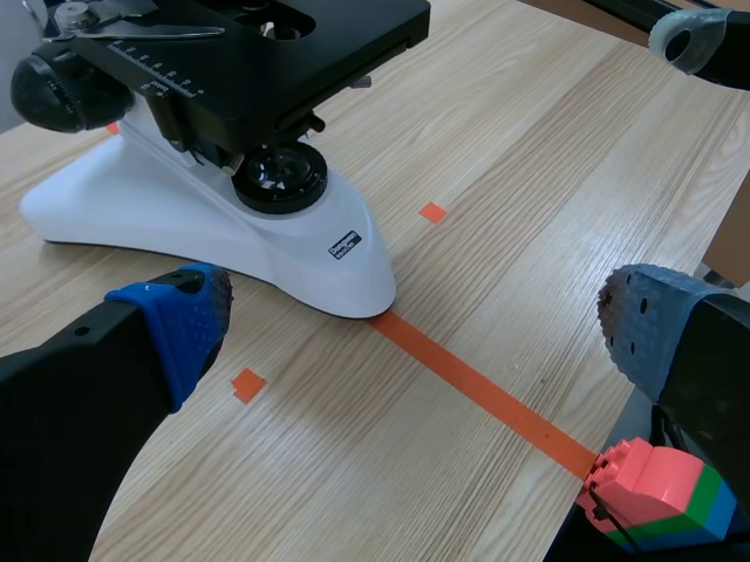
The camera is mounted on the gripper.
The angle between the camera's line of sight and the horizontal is 54°.
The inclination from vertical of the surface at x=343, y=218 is 62°.
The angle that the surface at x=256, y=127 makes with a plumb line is 1°.
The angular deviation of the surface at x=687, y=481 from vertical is 77°.
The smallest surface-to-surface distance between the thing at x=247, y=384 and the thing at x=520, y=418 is 9 cm.
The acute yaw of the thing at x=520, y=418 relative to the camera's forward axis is 52°.
